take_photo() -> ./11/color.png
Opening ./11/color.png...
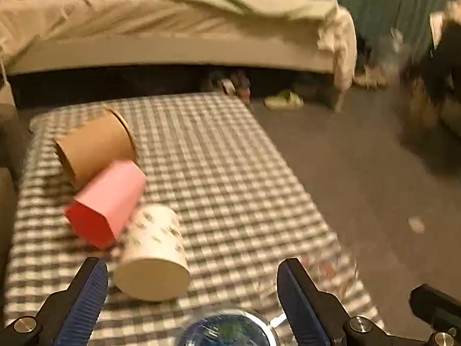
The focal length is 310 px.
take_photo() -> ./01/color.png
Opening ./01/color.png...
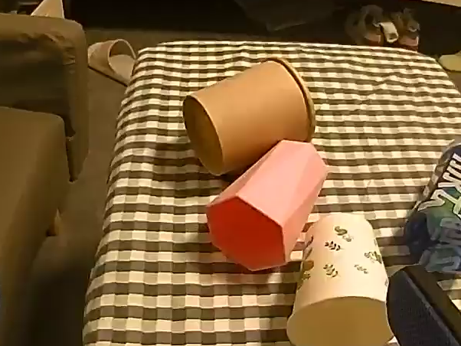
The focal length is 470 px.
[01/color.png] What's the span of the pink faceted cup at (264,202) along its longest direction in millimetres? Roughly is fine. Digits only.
105
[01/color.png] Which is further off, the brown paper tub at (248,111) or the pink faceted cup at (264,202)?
brown paper tub
